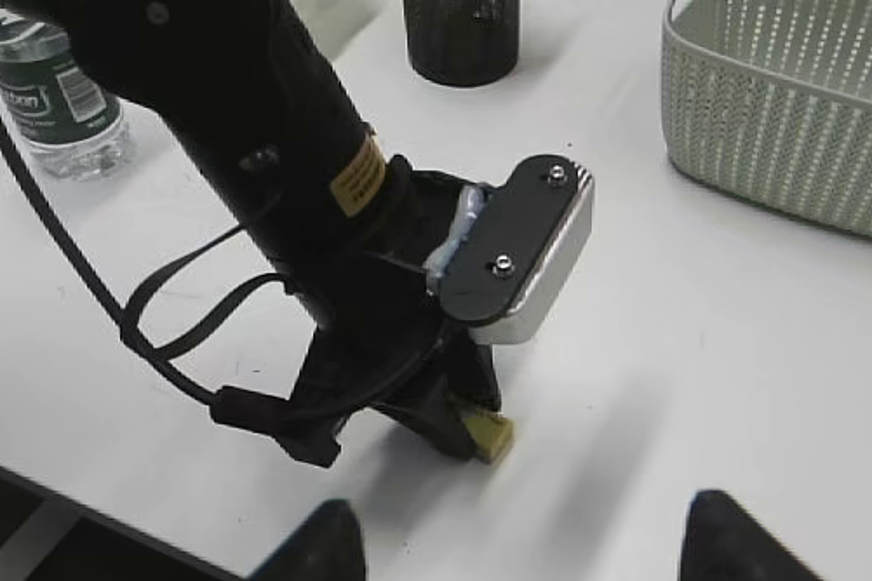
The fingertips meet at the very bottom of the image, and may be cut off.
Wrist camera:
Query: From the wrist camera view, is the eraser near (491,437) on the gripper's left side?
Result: Yes
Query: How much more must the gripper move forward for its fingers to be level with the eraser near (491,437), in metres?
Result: Approx. 0.240 metres
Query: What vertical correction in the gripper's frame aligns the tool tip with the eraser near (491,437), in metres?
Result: 0.107 metres down
